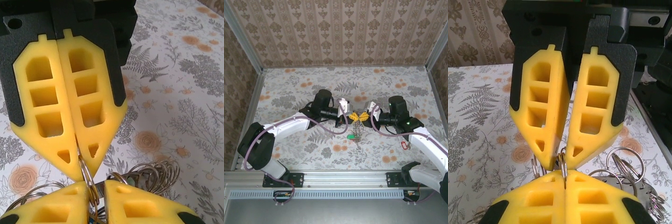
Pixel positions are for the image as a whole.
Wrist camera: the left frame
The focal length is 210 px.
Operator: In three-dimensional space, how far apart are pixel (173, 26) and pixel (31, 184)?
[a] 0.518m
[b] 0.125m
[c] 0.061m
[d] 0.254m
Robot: a
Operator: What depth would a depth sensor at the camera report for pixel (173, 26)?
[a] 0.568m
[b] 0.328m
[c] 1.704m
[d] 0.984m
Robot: a
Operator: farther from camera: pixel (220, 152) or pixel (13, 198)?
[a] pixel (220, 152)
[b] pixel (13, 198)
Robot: a
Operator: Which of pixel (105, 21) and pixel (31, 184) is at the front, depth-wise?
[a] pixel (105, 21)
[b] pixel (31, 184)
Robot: a
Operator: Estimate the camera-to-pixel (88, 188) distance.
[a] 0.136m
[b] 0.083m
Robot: b
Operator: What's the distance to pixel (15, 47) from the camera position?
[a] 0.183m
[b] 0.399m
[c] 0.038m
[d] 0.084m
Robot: d
